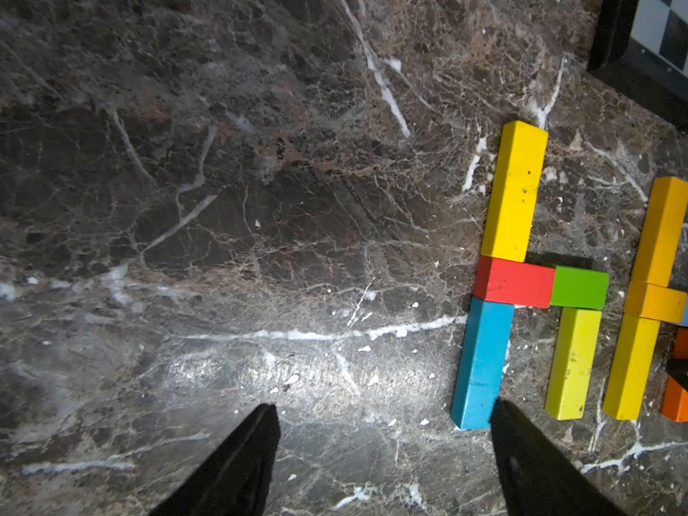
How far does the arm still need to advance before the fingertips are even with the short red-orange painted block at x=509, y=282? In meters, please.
0.115 m
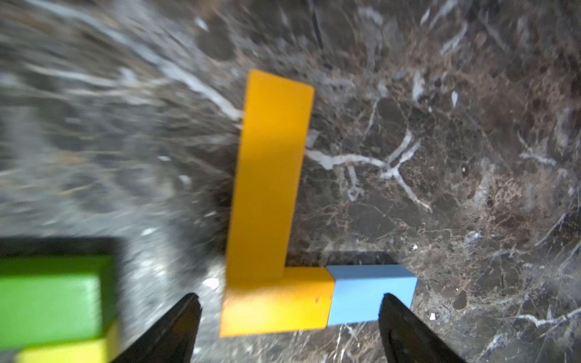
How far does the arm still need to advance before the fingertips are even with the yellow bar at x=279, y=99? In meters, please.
0.031 m
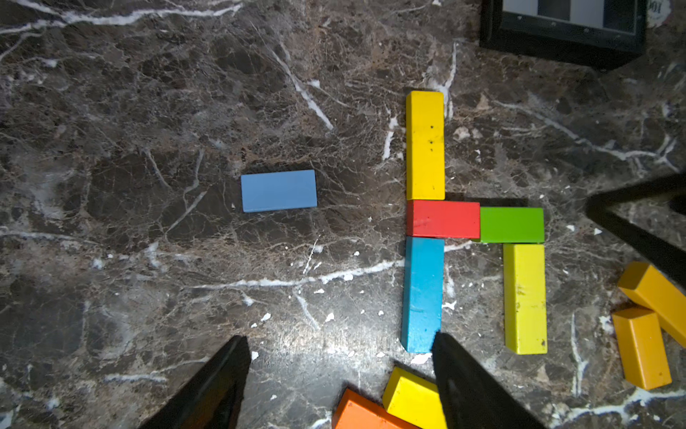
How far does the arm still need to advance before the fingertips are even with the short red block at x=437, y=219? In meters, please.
0.117 m
